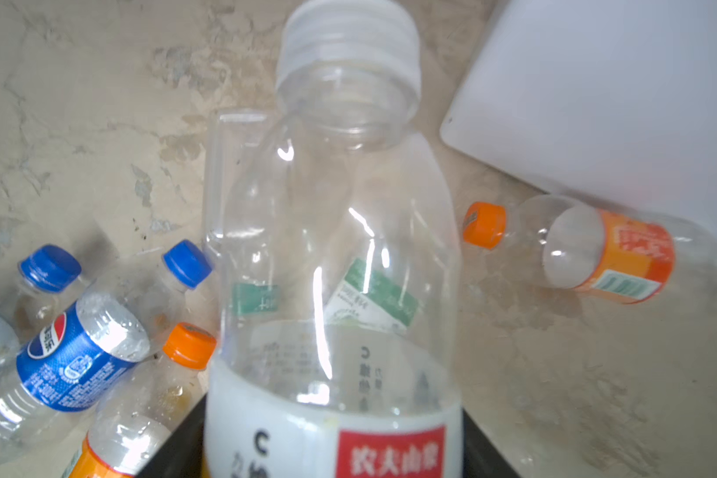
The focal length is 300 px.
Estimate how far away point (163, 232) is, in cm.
25.1
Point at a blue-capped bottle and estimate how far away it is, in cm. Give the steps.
Position in the image: (31, 398)
Edge pixels: (57, 317), (113, 382)
Size in the image = √((113 - 57)² + (382 - 317)²) = 86 px
Real size ≈ 5.1 cm
Distance = focal length × real size / size in the image = 300 × 5.1 / 86 = 17.8 cm
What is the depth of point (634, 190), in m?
0.198
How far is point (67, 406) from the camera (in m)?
0.177
